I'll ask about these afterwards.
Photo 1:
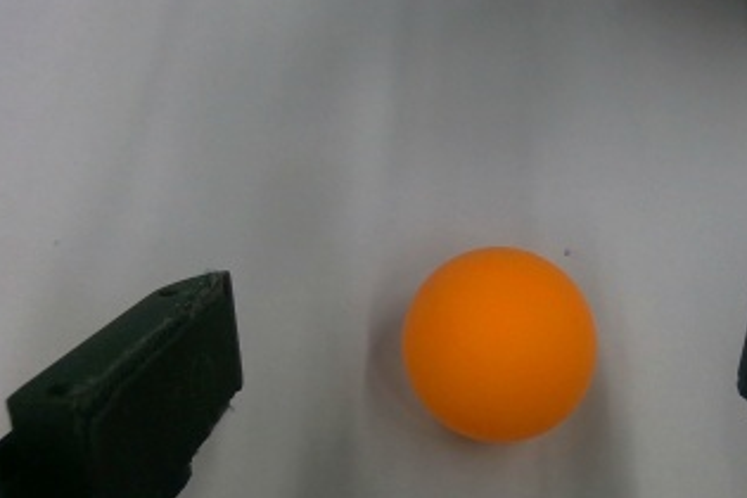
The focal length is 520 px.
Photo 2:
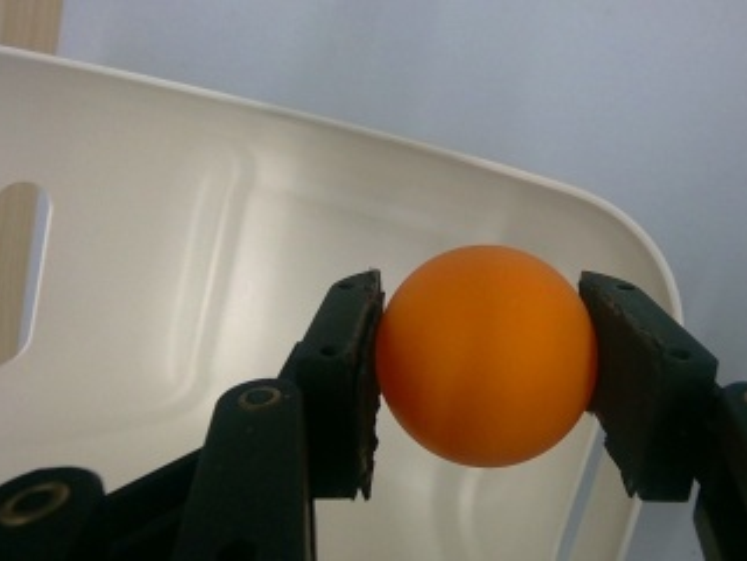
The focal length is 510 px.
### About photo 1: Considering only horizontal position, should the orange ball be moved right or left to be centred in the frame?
left

